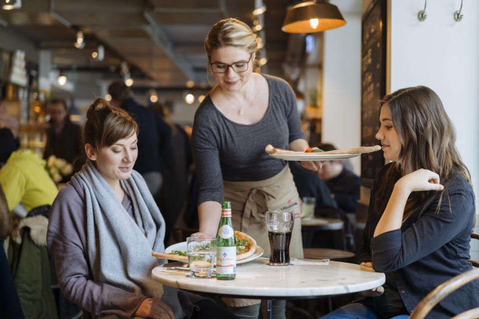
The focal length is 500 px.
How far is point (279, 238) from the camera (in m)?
1.871
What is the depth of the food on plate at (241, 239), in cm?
186.9
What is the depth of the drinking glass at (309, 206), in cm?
399.4
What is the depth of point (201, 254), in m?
1.662
